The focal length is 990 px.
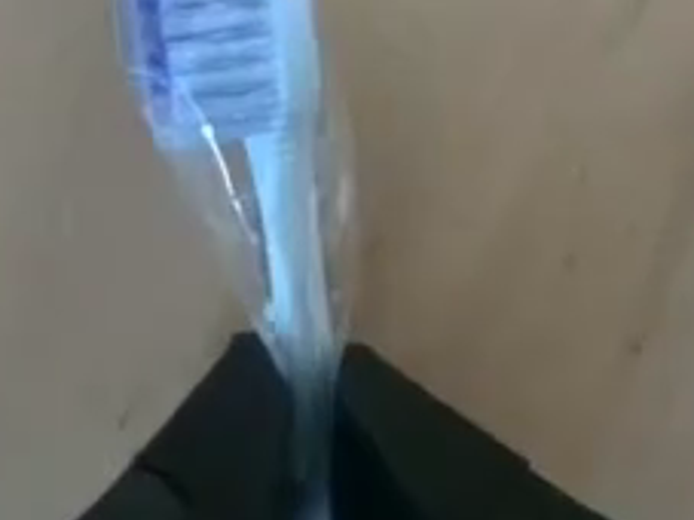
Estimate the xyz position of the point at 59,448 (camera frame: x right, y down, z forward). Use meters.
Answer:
(-0.025, 0.016, 0.083)

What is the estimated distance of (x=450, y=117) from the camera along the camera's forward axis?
0.083 metres

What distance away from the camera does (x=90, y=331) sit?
0.267 ft

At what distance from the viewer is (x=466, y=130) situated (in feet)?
0.273

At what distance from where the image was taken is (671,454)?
3.50 inches

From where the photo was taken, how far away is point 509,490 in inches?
2.92

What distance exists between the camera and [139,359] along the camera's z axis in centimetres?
8.3

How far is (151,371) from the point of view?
83 millimetres

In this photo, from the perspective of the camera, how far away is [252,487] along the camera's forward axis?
73 millimetres

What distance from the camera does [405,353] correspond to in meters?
0.086
